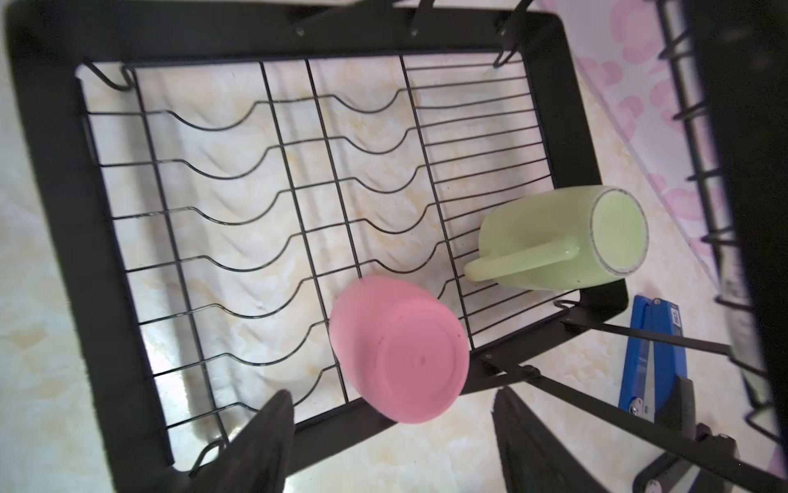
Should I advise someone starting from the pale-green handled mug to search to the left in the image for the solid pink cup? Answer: yes
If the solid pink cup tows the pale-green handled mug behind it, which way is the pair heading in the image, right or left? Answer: left
